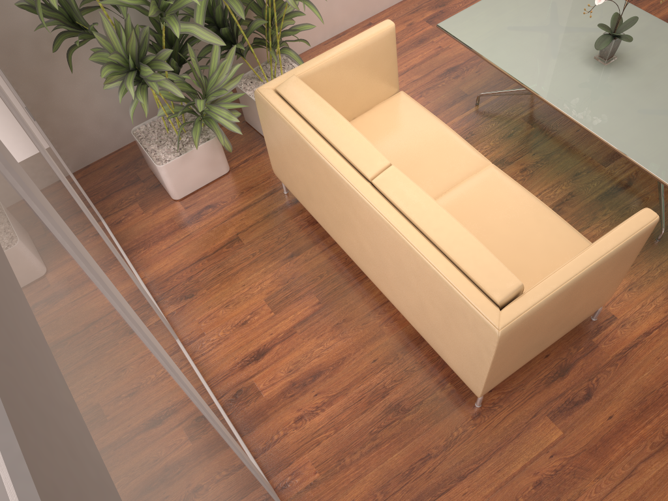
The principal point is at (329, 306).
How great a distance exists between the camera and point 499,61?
3.19 m

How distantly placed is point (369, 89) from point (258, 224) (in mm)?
1013

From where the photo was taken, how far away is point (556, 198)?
3373mm

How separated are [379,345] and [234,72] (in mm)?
1692

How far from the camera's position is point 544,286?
2.17 metres

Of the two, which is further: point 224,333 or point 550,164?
point 550,164

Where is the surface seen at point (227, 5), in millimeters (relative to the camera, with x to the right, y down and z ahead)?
(-558, -1652, 3162)

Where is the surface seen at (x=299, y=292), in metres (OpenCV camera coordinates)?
(-0.17, -0.08, 3.22)

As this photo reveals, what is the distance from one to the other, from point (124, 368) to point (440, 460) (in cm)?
224

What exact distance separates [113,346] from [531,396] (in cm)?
246

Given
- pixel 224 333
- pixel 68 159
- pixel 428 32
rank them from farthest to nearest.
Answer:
1. pixel 428 32
2. pixel 68 159
3. pixel 224 333

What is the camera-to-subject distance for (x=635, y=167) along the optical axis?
11.3 ft

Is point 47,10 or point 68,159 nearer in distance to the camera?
point 47,10

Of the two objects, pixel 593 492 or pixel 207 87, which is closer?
pixel 593 492

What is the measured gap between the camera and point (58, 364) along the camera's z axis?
39 cm

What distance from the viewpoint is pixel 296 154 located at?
2.90 metres

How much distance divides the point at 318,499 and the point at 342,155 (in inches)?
62.2

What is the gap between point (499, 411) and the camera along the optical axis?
109 inches

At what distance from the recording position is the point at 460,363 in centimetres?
257

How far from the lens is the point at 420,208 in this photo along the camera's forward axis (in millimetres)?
2380

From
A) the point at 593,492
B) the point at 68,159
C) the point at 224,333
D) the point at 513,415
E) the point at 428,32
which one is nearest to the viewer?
the point at 593,492

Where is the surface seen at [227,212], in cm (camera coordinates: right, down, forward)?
(-63, -58, 357)

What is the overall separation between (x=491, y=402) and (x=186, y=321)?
5.49 feet
